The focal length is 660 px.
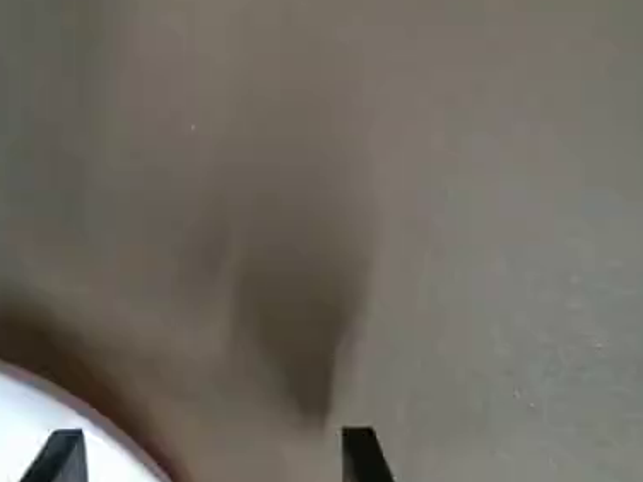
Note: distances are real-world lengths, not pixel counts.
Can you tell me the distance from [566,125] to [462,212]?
0.031 meters

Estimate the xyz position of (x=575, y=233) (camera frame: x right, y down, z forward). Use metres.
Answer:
(0.061, -0.002, 0.166)

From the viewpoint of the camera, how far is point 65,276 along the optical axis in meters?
0.162

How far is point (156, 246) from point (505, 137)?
88 millimetres

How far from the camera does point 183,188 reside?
15.8 centimetres

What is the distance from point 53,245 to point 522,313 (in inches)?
4.64

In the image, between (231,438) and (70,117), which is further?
(231,438)

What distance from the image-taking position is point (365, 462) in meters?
0.132

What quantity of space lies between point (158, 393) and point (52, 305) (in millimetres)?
36

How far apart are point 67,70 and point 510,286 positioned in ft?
0.391

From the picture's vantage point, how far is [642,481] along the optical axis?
0.183 metres

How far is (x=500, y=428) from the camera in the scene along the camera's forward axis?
177 mm

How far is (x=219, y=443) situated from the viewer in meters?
0.175

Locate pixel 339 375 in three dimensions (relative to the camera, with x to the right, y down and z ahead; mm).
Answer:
(4, 34, 172)

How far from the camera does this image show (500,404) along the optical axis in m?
0.176

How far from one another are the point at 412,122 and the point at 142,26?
67 mm

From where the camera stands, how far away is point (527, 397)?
17.6 cm

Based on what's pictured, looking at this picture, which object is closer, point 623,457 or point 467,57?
point 467,57

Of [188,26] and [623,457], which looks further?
[623,457]

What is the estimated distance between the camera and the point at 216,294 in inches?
6.49

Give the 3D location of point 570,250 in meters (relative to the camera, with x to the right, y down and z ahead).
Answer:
(0.060, 0.002, 0.167)
